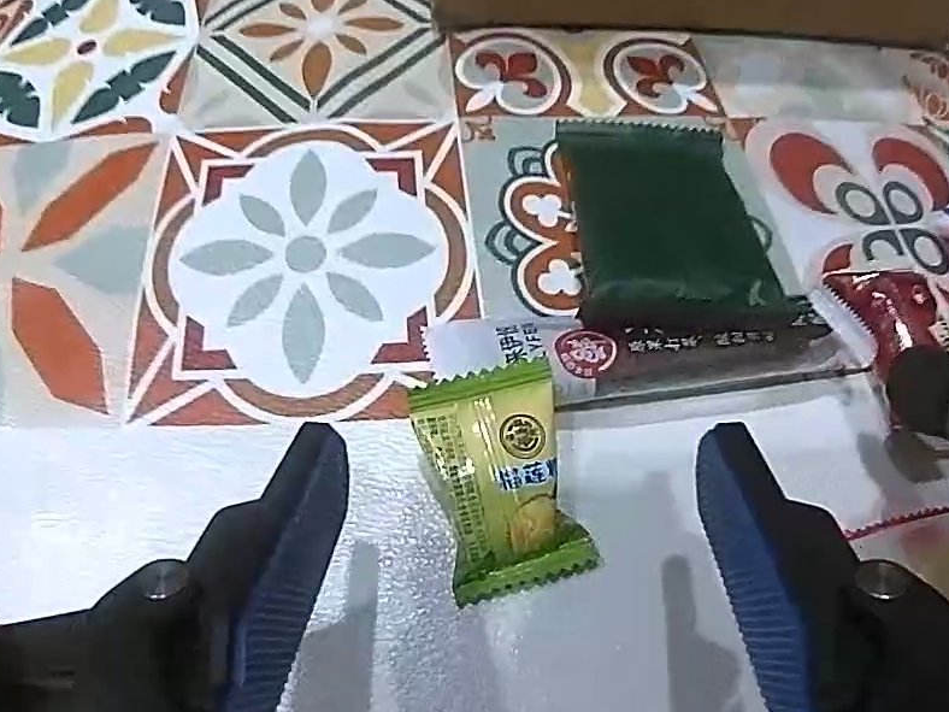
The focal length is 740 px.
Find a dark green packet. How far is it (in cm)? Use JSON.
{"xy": [668, 242], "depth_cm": 17.8}
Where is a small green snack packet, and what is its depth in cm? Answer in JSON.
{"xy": [482, 428], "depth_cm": 14.9}
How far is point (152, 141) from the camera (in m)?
0.209
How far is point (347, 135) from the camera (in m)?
0.218
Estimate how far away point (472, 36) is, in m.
0.254
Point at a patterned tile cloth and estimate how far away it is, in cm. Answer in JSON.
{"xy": [194, 177], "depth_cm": 20.2}
